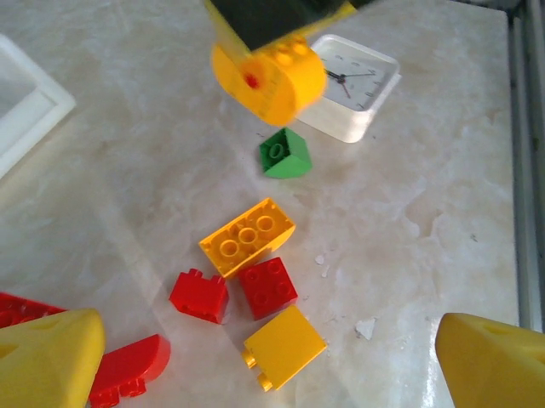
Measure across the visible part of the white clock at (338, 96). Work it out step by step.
Actual size ~ 9.5 cm
Edges: (322, 130), (364, 45)
Apparent size = sqrt((364 - 322)**2 + (130 - 45)**2) = 95 px
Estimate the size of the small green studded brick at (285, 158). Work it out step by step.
Actual size ~ 4.0 cm
Edges: (278, 131), (290, 177)
Apparent size = sqrt((290 - 278)**2 + (177 - 131)**2) = 48 px
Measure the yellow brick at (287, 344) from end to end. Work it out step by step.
Actual size ~ 3.8 cm
Edges: (259, 367), (311, 325)
Apparent size = sqrt((311 - 259)**2 + (367 - 325)**2) = 67 px
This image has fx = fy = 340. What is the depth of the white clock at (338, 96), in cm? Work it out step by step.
Distance = focal length * actual size / apparent size = 340 * 9.5 / 95 = 34.0 cm
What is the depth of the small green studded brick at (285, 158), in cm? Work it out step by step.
Distance = focal length * actual size / apparent size = 340 * 4.0 / 48 = 28.3 cm
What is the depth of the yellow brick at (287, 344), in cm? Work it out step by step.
Distance = focal length * actual size / apparent size = 340 * 3.8 / 67 = 19.3 cm
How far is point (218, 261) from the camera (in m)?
0.234
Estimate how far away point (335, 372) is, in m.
0.215
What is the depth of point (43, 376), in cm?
7.1
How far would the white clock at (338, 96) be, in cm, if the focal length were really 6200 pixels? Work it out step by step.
Distance = focal length * actual size / apparent size = 6200 * 9.5 / 95 = 620.0 cm
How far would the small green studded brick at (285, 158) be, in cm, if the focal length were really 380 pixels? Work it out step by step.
Distance = focal length * actual size / apparent size = 380 * 4.0 / 48 = 31.7 cm
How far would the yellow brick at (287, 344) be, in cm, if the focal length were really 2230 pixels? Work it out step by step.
Distance = focal length * actual size / apparent size = 2230 * 3.8 / 67 = 126.5 cm
